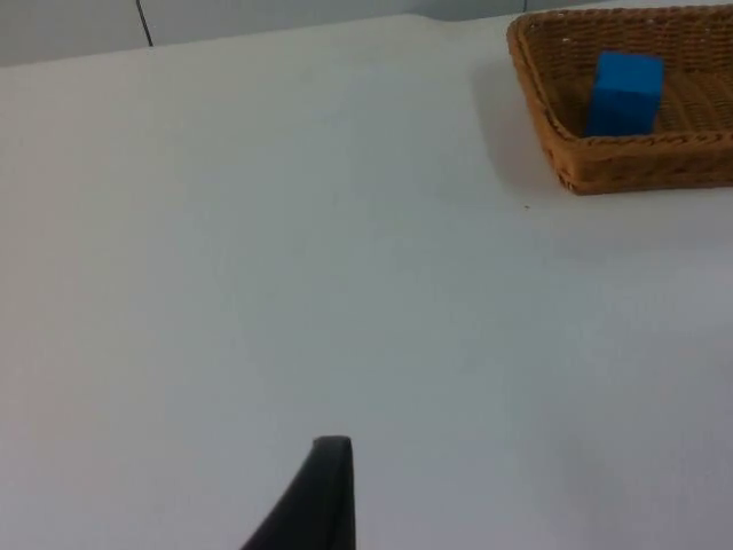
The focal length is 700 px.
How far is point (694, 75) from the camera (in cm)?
63.4
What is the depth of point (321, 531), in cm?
8.6
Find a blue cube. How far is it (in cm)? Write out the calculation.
Location: (630, 79)
Endpoints: (593, 92), (658, 102)
Size in the image = √((658 - 593)² + (102 - 92)²) = 66 px
Physical size ≈ 4.8 cm
Distance = focal length · physical size / size in the image = 700 · 4.8 / 66 = 50.9 cm
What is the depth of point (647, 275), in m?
0.501
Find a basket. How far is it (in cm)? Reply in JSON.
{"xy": [556, 46], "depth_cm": 62.4}
